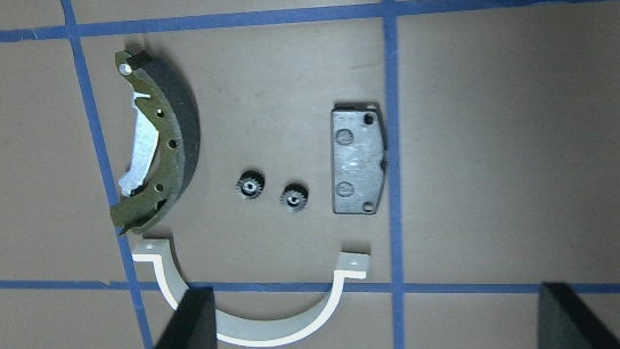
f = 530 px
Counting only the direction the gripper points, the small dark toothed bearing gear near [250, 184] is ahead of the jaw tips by 0.26 metres.
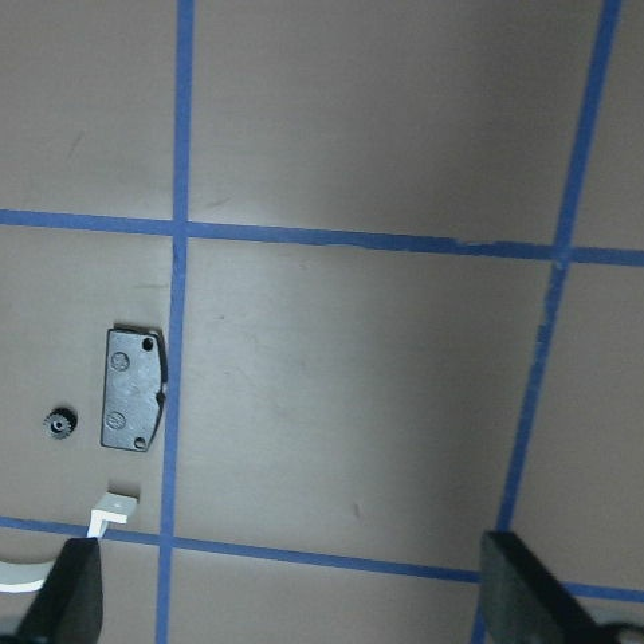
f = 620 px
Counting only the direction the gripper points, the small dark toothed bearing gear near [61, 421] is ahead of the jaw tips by 0.28 metres.
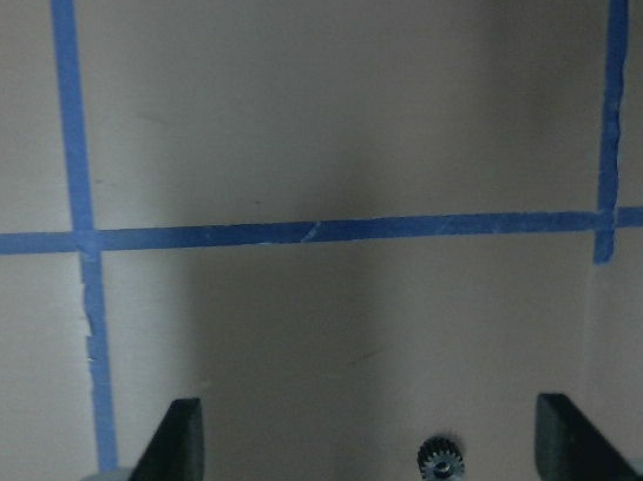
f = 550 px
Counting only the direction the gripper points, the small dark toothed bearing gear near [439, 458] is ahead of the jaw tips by 0.10 metres.
